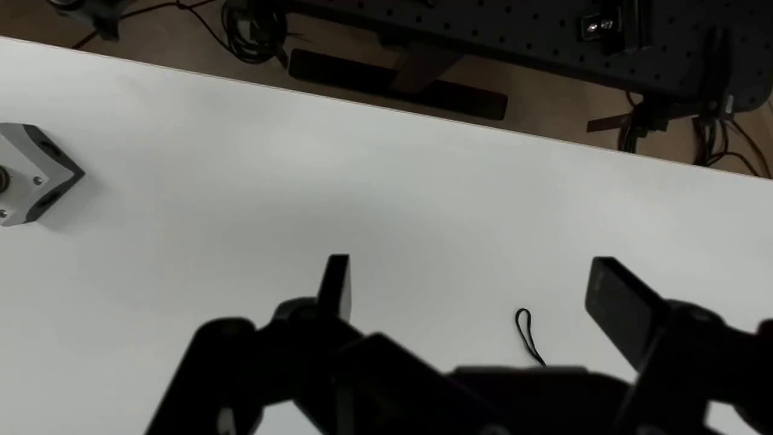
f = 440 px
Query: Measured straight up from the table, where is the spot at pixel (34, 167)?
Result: 0.062 m
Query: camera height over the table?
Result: 0.529 m
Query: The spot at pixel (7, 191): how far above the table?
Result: 0.062 m
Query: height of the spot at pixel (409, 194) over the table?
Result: 0.000 m
